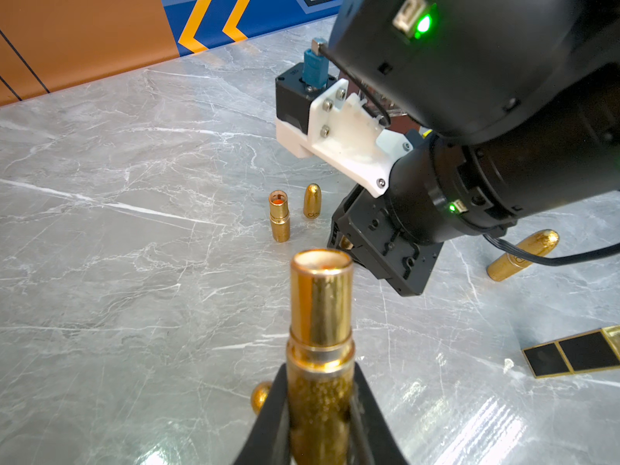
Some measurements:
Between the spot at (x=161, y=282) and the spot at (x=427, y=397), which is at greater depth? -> the spot at (x=161, y=282)
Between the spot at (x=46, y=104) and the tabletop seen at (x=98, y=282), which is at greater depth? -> the spot at (x=46, y=104)
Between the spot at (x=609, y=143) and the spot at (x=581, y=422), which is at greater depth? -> the spot at (x=581, y=422)
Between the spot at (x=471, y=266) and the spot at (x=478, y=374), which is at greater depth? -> the spot at (x=471, y=266)
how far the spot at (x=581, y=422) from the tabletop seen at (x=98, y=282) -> 42.4cm
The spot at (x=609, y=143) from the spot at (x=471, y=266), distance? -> 21.2cm
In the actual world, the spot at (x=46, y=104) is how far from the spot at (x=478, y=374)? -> 59.5cm
